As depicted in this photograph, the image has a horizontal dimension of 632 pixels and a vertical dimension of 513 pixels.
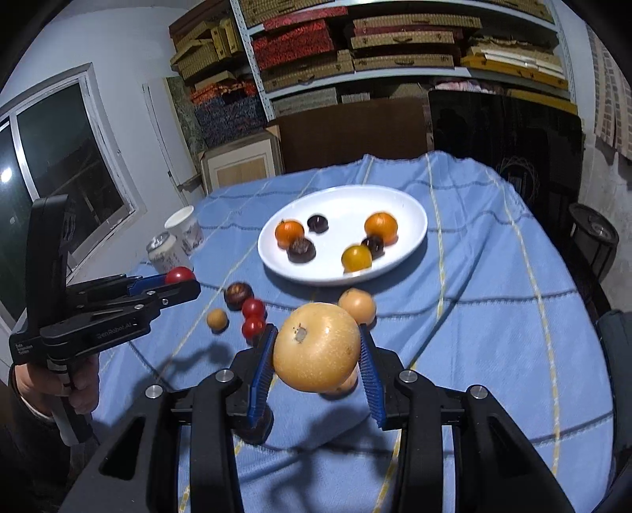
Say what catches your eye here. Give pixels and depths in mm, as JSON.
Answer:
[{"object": "tan round fruit", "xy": [316, 347], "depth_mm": 97}]

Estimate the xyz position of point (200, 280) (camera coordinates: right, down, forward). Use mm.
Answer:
(-208, 21, 395)

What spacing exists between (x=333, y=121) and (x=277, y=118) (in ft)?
1.116

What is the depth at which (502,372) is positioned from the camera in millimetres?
166

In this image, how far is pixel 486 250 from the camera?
27.9cm

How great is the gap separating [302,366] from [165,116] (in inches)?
72.02

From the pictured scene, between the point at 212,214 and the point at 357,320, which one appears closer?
the point at 357,320

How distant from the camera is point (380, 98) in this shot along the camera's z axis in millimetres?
1020

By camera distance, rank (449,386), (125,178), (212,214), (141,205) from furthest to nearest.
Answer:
(141,205), (125,178), (212,214), (449,386)

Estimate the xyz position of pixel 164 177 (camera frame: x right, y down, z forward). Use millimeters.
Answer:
(-1022, -610, 1302)

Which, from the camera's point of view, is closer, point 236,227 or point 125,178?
point 236,227

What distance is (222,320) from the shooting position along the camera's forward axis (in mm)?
289

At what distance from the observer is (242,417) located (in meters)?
0.060

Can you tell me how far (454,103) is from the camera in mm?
825

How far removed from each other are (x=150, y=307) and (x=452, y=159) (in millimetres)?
697

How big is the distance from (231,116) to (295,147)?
0.569m

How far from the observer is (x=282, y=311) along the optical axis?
0.300 m

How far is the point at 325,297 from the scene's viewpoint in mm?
302
